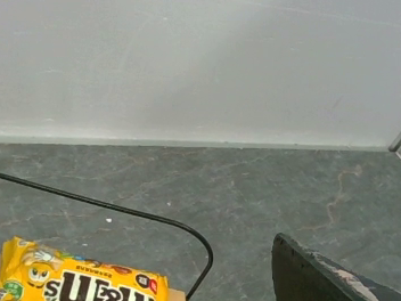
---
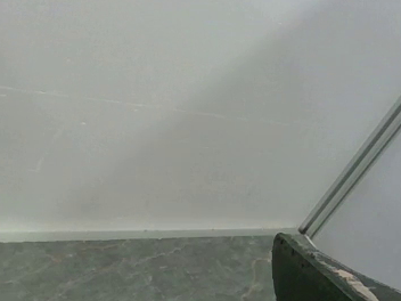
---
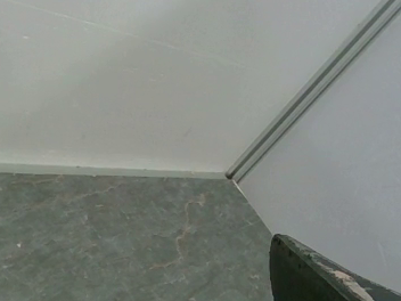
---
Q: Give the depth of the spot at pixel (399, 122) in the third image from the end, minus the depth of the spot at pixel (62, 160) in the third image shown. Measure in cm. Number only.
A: 26.3
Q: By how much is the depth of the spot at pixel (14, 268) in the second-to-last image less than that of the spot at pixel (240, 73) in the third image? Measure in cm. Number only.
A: 19.6
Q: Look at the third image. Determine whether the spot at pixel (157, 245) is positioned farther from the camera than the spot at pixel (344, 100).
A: no
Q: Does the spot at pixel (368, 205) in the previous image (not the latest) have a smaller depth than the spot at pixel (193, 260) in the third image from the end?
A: no
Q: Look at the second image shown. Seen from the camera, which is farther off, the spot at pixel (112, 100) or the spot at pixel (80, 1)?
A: spot at pixel (112, 100)
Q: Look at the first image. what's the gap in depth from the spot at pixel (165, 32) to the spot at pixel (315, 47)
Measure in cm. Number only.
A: 11.8
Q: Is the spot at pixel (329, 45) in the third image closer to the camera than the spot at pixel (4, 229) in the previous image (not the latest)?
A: no
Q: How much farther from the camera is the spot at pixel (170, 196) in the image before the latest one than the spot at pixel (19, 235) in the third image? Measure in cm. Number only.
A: 23.6
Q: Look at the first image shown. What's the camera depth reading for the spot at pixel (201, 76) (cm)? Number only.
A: 76.5
